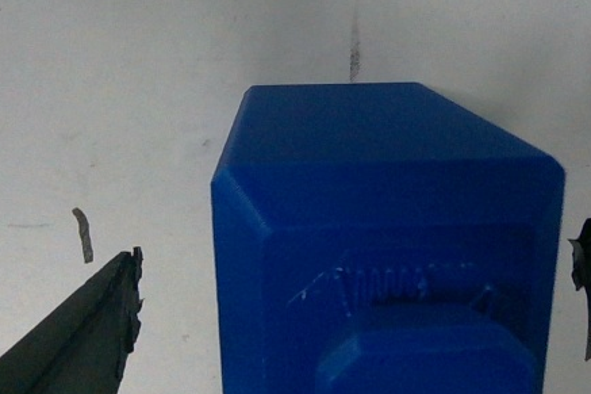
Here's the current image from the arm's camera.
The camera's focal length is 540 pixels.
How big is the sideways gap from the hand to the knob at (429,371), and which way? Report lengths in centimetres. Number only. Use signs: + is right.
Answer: 0.7
